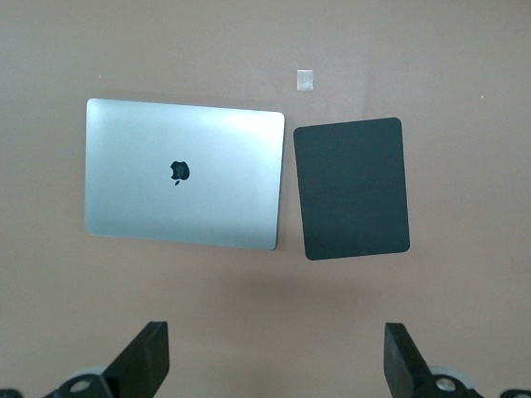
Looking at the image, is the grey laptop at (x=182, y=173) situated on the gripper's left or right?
To line up with the grey laptop at (x=182, y=173), the gripper must shift left.

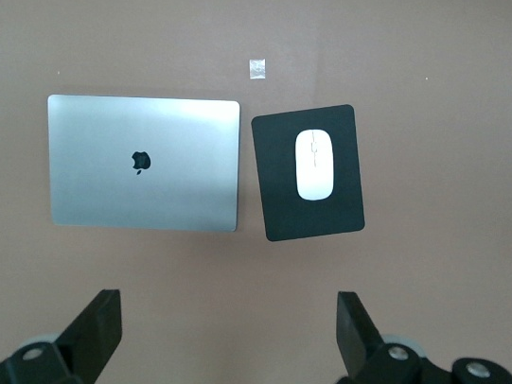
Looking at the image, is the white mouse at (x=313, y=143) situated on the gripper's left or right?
To line up with the white mouse at (x=313, y=143), the gripper must shift right.

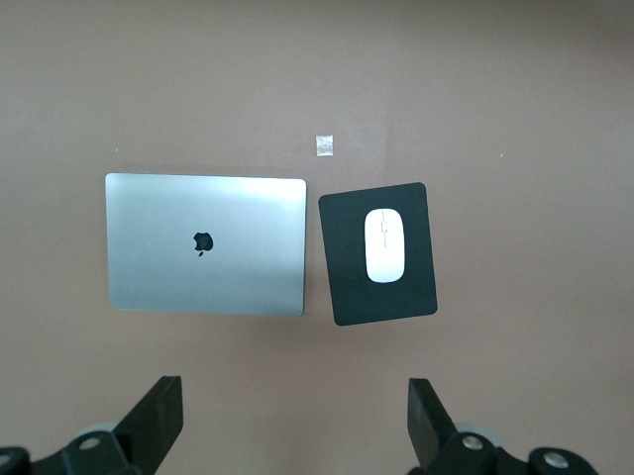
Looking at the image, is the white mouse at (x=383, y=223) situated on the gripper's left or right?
To line up with the white mouse at (x=383, y=223), the gripper must shift right.

